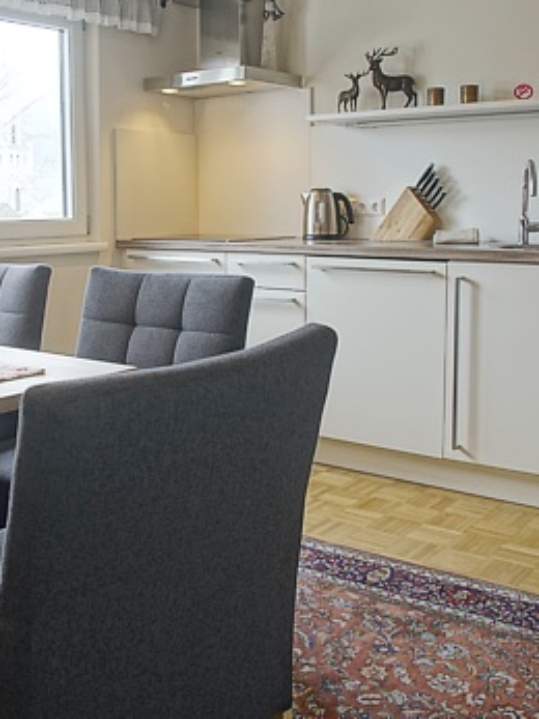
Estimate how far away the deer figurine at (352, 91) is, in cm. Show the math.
Endpoints: (354, 72), (344, 112)
Physical size ~ 18.0 cm
Size in the image = sqrt((354 - 344)**2 + (112 - 72)**2) = 41 px
Focal length ~ 830 px
Distance = focal length * physical size / size in the image = 830 * 18.0 / 41 = 364.4 cm
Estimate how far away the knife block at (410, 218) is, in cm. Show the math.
Endpoints: (412, 188), (375, 240)
Physical size ~ 28.0 cm
Size in the image = sqrt((412 - 375)**2 + (240 - 188)**2) = 64 px
Distance = focal length * physical size / size in the image = 830 * 28.0 / 64 = 363.1 cm
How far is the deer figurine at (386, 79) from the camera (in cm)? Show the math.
Endpoints: (383, 47), (404, 107)
Physical size ~ 27.3 cm
Size in the image = sqrt((404 - 383)**2 + (107 - 47)**2) = 64 px
Distance = focal length * physical size / size in the image = 830 * 27.3 / 64 = 354.0 cm
